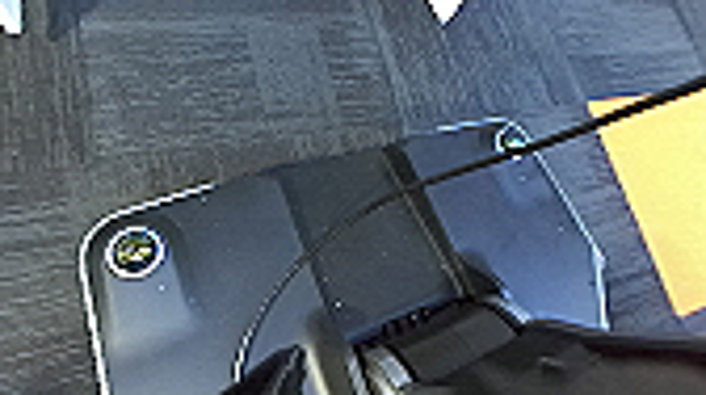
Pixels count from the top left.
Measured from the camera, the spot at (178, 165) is 71.3 centimetres away.
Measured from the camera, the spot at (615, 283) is 96.0 centimetres away.
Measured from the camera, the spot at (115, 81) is 71.8 centimetres away.
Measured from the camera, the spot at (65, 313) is 59.7 centimetres away.
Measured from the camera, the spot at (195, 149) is 73.2 centimetres away.
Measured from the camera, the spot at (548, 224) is 57.9 centimetres away.
